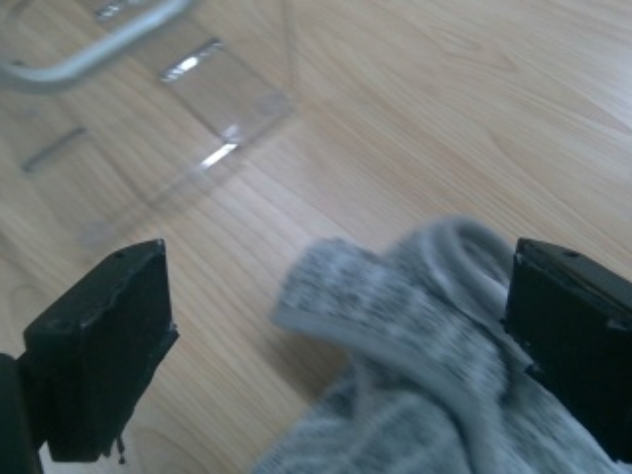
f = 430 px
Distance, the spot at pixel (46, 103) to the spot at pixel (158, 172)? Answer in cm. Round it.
about 10 centimeters
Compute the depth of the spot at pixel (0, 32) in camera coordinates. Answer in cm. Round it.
about 29 centimeters
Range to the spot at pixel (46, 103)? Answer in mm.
about 262 millimeters
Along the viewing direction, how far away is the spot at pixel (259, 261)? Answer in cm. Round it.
about 21 centimeters
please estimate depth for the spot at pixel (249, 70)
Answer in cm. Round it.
about 27 centimeters
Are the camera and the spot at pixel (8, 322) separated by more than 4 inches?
yes
